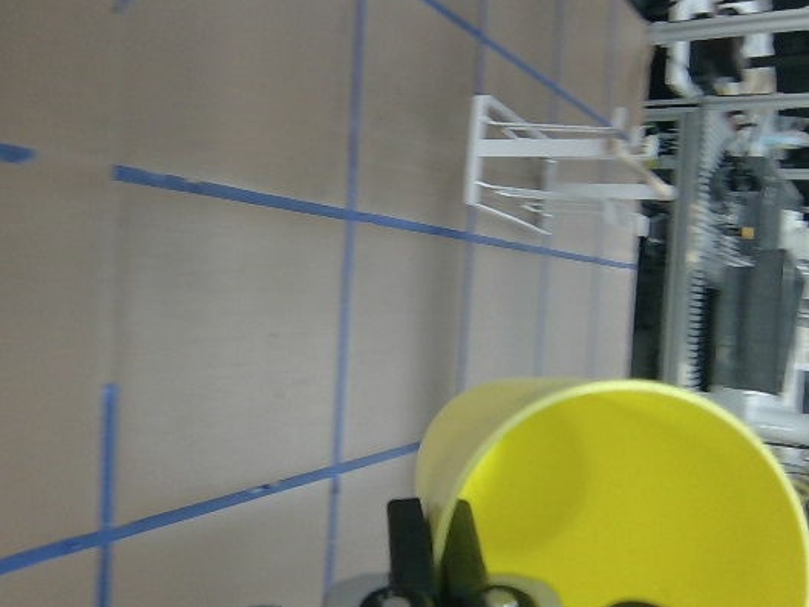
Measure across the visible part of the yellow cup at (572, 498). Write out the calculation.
Actual size ≈ 9.5 cm
Edges: (417, 478), (805, 529)
Size in the image = √((805 - 417)² + (529 - 478)²) = 391 px
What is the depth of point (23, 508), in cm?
41.3
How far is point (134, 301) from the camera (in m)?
0.455
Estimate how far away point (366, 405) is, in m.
0.654
